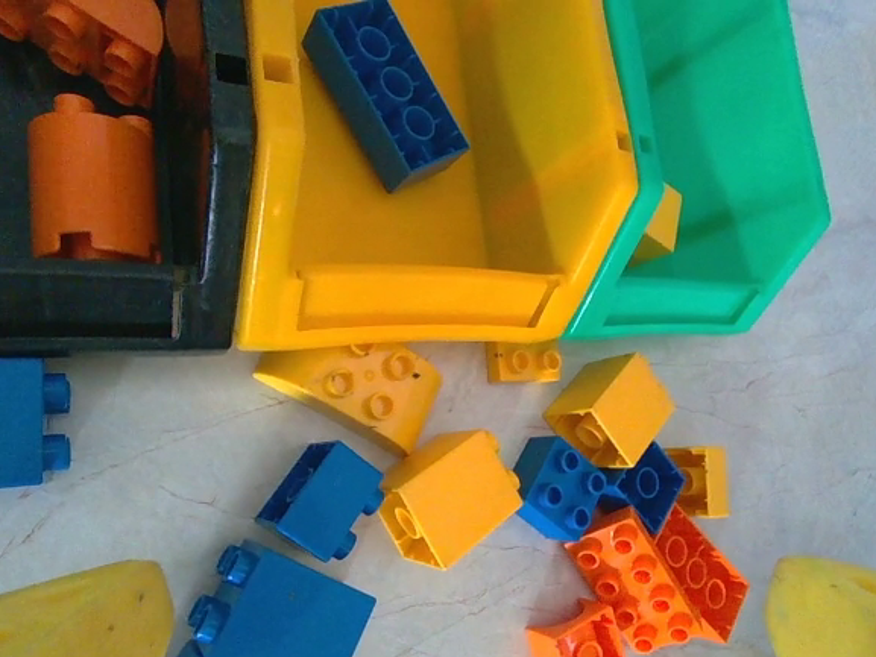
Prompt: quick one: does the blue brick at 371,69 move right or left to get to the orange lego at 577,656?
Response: right

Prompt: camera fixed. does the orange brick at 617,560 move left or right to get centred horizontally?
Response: left

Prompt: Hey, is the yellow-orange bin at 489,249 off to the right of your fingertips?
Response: yes

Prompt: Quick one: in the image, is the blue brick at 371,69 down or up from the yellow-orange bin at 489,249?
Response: up

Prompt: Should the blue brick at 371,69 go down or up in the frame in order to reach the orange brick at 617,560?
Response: down

